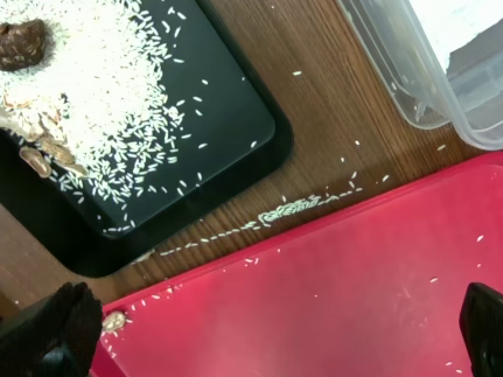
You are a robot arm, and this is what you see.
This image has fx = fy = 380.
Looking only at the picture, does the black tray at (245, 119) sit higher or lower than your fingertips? The black tray at (245, 119) is higher in the picture.
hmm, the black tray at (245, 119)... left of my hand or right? The black tray at (245, 119)? left.
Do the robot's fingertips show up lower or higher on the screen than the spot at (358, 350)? In the picture, the robot's fingertips appear higher than the spot at (358, 350).
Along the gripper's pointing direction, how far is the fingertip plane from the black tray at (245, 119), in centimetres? 18.9 centimetres in the pointing direction.
